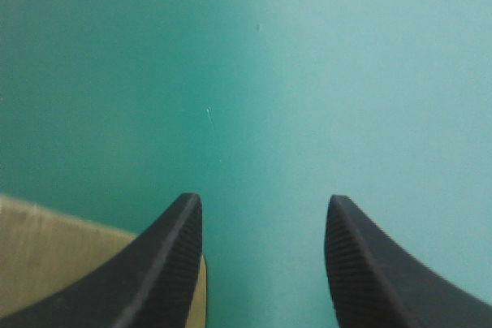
(1) lateral delta fingertips to the teal-green cover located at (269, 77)
Solution: right by 0.3in
(2) Forward gap along the tool axis between gripper tips and the teal-green cover?
Solution: 8.7in
